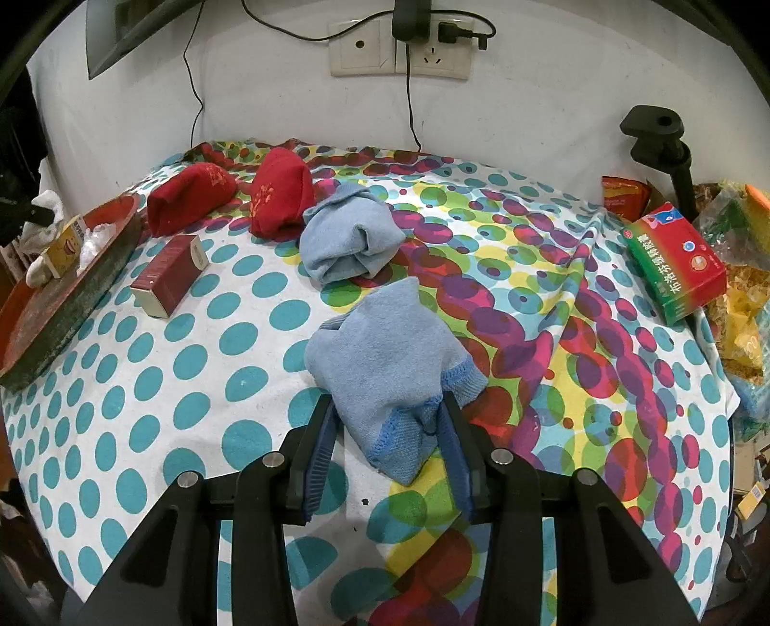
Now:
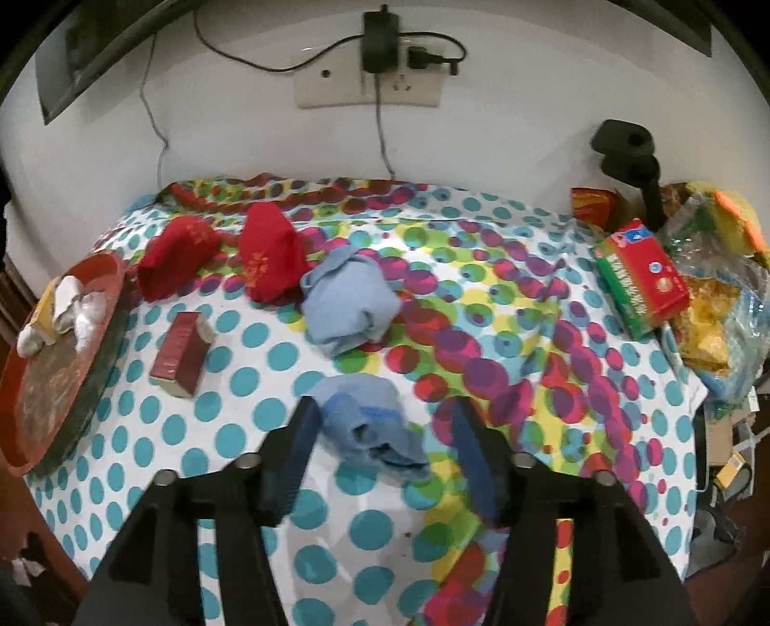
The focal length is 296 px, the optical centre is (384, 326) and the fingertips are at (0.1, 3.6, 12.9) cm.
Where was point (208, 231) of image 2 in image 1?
[226, 176]
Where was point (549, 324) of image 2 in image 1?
[573, 281]
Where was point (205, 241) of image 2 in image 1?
[221, 185]
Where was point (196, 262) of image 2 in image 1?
[210, 206]
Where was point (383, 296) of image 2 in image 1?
[384, 224]
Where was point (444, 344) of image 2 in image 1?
[451, 289]
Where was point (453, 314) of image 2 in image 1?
[465, 263]
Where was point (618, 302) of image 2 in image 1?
[650, 281]
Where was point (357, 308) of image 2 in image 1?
[352, 226]
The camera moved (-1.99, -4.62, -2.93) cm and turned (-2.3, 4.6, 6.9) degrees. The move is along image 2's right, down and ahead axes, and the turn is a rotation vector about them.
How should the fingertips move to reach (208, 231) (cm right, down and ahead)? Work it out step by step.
Same point in image 1: (226, 176)
Lens distortion: too large to triangulate
Estimated depth: about 26.3 cm
Right of the camera: about -18.7 cm
Down from the camera: about -10.1 cm
Offset = (right, down, depth) - fingertips = (-18.7, -10.1, 26.3) - (0.1, 3.6, 12.9) = (-18.8, -13.7, 13.4) cm
If I closed now, would that point be between the fingertips? no
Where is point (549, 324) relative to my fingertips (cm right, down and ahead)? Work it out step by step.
Same point in image 1: (573, 281)
Lens distortion: too large to triangulate
Estimated depth: about 19.2 cm
Right of the camera: about 12.1 cm
Down from the camera: about -0.2 cm
Offset = (right, down, depth) - fingertips = (12.1, -0.2, 19.2) - (0.1, 3.6, 12.9) = (12.0, -3.8, 6.3) cm
If I closed now, would that point be between the fingertips? no
